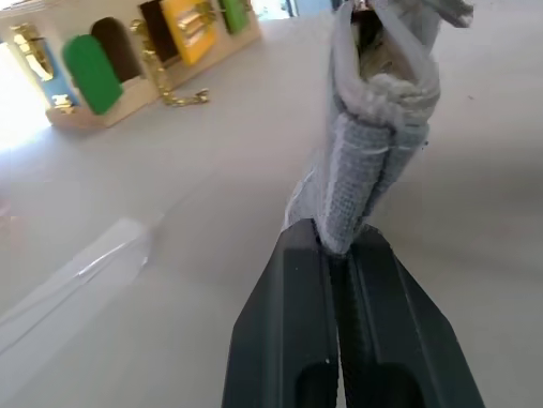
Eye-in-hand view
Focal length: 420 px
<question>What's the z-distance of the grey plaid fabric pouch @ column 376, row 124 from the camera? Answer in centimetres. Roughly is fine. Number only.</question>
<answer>6</answer>
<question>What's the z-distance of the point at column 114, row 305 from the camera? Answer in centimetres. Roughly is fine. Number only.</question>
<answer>20</answer>
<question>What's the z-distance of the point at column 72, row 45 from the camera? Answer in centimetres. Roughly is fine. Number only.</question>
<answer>39</answer>
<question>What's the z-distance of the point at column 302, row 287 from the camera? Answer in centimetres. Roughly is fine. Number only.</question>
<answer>7</answer>
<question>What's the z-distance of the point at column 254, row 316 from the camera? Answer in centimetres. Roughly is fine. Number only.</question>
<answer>7</answer>
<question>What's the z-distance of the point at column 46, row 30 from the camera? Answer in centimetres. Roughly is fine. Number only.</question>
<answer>40</answer>
